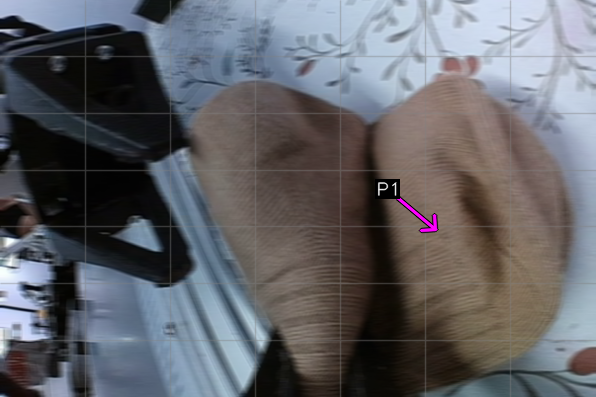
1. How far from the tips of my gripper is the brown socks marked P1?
1.9 inches
